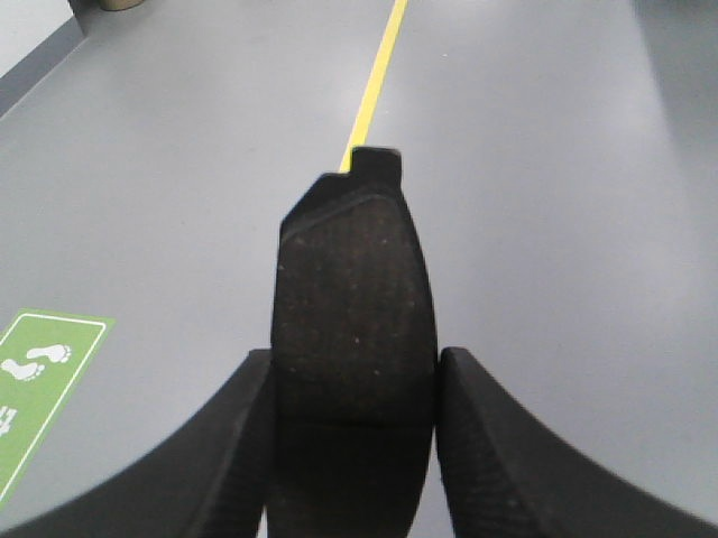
What depth would a depth sensor at the camera report for the surface at (x=110, y=261), in m? A rough figure will do. Return JSON. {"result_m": 1.41}
Guess how far the surface at (x=182, y=517) is from the lens. In m, please. A rough figure will do. Return JSON. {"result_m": 0.07}
Of the two, the surface at (x=33, y=464) and the surface at (x=395, y=163), which is closest to the camera? Return JSON. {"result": "surface at (x=395, y=163)"}
Depth-wise, how much farther is the surface at (x=39, y=128) than the surface at (x=674, y=243), in m? A rough figure will do. Return JSON. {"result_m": 0.70}
Quick check: how far is the surface at (x=182, y=517) from the surface at (x=674, y=243), in m? A rough figure will do. Return JSON. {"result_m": 1.30}
What distance is there between the surface at (x=39, y=128) and the surface at (x=395, y=163), in m? A rough figure will do. Return JSON. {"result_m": 2.08}
Need depth of the surface at (x=366, y=461) from the camera. In m, please. A rough figure will do. Return JSON. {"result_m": 0.12}
